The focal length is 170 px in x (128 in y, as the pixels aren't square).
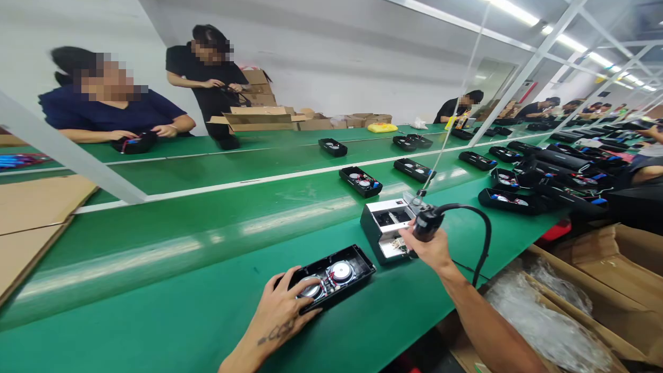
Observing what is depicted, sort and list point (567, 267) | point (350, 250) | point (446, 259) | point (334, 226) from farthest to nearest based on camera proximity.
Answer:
point (567, 267) > point (334, 226) > point (350, 250) > point (446, 259)

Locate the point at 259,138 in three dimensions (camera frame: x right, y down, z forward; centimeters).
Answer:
(-44.7, -40.7, 118.6)

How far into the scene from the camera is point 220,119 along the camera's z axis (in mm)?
1152

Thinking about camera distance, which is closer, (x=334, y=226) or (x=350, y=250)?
(x=350, y=250)

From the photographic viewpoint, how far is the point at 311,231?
1.891 feet

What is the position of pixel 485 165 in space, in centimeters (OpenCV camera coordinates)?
(98.8, -17.5, 90.0)

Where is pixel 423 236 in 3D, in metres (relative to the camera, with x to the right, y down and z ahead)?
(0.164, 0.119, 0.274)

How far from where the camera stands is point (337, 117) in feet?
9.905

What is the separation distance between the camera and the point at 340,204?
68.1cm

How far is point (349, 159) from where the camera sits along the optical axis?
3.403 ft

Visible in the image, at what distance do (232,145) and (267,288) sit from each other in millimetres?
1114

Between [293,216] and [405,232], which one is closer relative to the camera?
[405,232]

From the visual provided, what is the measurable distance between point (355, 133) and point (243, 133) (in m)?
0.785

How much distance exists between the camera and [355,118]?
311.2cm

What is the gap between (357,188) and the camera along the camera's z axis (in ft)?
2.288

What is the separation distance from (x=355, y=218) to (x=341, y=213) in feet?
0.192

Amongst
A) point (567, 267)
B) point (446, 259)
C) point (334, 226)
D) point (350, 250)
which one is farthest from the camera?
point (567, 267)

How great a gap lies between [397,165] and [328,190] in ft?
1.419

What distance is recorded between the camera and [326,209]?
66.3 cm

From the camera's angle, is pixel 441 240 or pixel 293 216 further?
pixel 293 216

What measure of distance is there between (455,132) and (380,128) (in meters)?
0.842

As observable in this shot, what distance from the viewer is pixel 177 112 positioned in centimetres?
133.6

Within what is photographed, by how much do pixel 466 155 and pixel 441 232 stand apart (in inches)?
42.65
